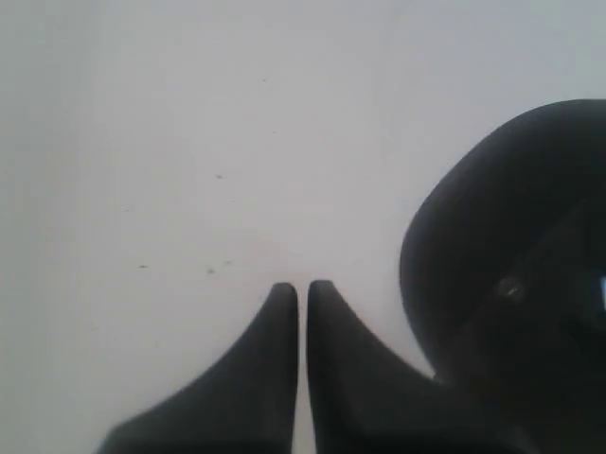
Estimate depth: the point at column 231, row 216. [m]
0.594 m
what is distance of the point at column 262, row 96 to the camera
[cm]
62.1 cm
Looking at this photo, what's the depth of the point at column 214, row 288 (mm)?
586 mm
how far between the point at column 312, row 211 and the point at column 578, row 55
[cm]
43.9 cm
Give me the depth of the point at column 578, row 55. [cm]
66.8 cm
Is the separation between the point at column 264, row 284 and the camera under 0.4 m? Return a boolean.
false
